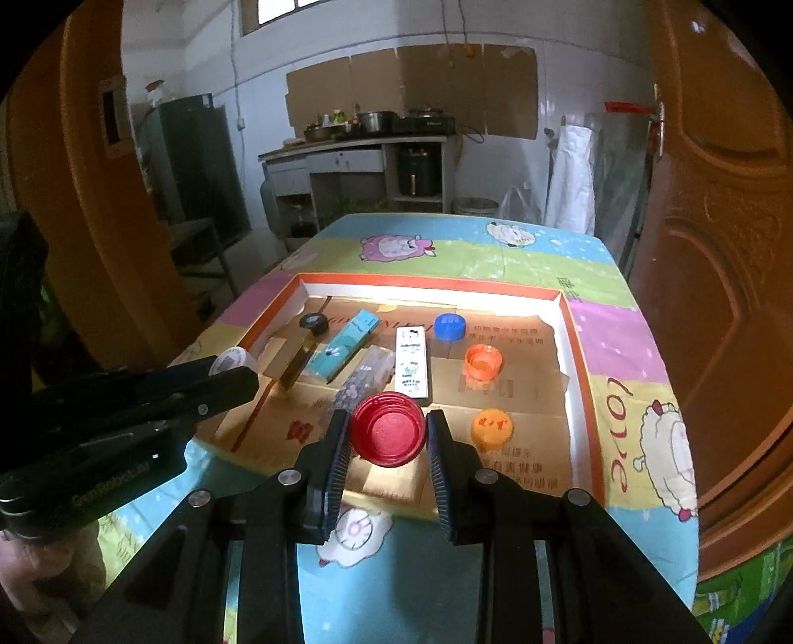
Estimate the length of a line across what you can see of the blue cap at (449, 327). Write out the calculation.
Physical span ≈ 2.9 cm
Endpoints: (434, 327), (465, 327)
Apparent span = 465 - 434 = 31 px
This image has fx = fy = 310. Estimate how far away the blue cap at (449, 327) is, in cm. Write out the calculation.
Distance from the camera = focal length × physical span / apparent span = 310 × 2.9 / 31 = 29.0 cm
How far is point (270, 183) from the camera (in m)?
1.757
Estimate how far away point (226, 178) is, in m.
2.235
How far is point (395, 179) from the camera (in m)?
1.581
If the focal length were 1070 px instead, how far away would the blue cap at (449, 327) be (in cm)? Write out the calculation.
Distance from the camera = focal length × physical span / apparent span = 1070 × 2.9 / 31 = 100.1 cm
